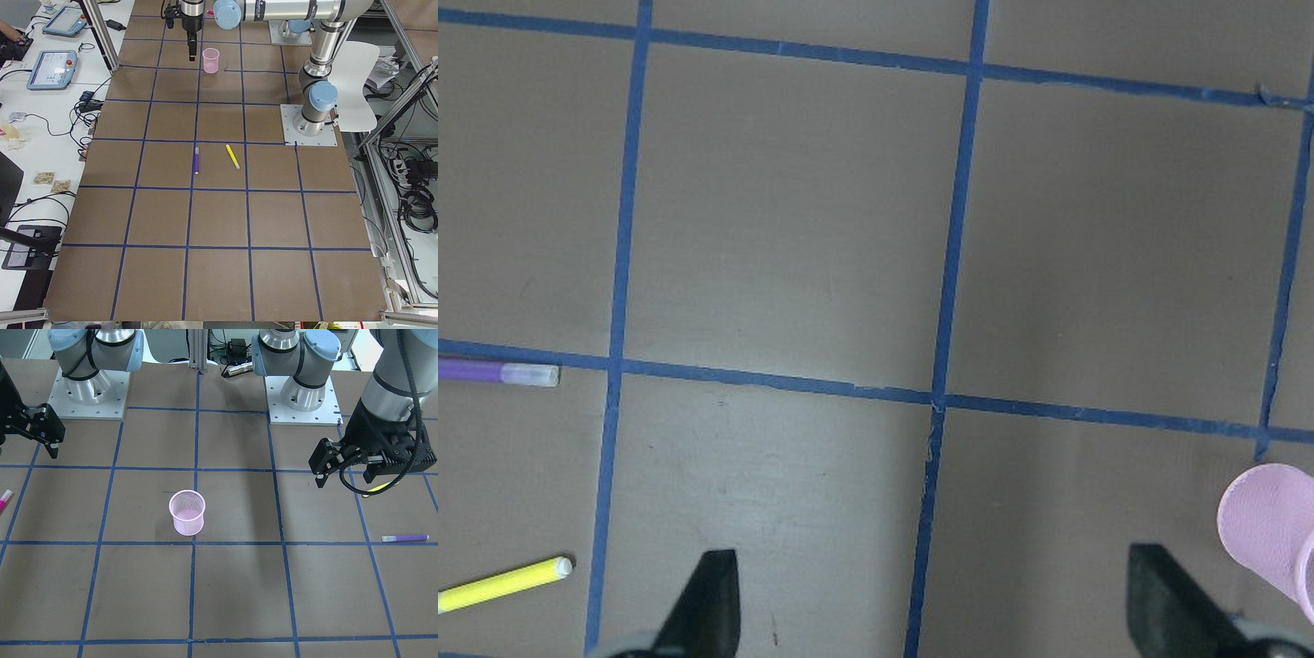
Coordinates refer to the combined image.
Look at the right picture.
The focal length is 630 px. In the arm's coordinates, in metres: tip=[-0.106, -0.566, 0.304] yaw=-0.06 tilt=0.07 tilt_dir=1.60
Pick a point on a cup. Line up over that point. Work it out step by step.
Cup: pixel (1270, 536)
Going straight down, the gripper lands at: (899, 391)
Offset right in the picture ≈ 0.251 m
Offset up in the picture ≈ -0.095 m
Picture right, in the arm's axes = (cos(yaw), sin(yaw)) = (cos(-0.06), sin(-0.06)) = (0.998, -0.060)
Picture up, in the arm's axes = (-sin(yaw), cos(yaw)) = (0.060, 0.998)
Move = offset right × picture right + offset up × picture up = 0.251 × (0.998, -0.060) + (-0.095) × (0.060, 0.998) = (0.245, -0.110) m
Goal = tip + move = (-0.106, -0.566) + (0.245, -0.110) = (0.139, -0.676) m
Distance to move = √(0.245² + (-0.110)²) = 0.269 m
Lined up before the move (within 0.02 m)? 0.269 ≥ 0.02, so no
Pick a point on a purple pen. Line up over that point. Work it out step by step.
Purple pen: pixel (491, 372)
Going straight down, the gripper lands at: (899, 391)
Offset right in the picture ≈ -0.301 m
Offset up in the picture ≈ 0.017 m
Picture right, in the arm's axes = (cos(yaw), sin(yaw)) = (cos(-0.06), sin(-0.06)) = (0.998, -0.060)
Picture up, in the arm's axes = (-sin(yaw), cos(yaw)) = (0.060, 0.998)
Move = offset right × picture right + offset up × picture up = -0.301 × (0.998, -0.060) + 0.017 × (0.060, 0.998) = (-0.299, 0.035) m
Goal = tip + move = (-0.106, -0.566) + (-0.299, 0.035) = (-0.405, -0.531) m
Distance to move = √((-0.299)² + 0.035²) = 0.301 m
Lined up before the move (within 0.02 m)? 0.301 ≥ 0.02, so no
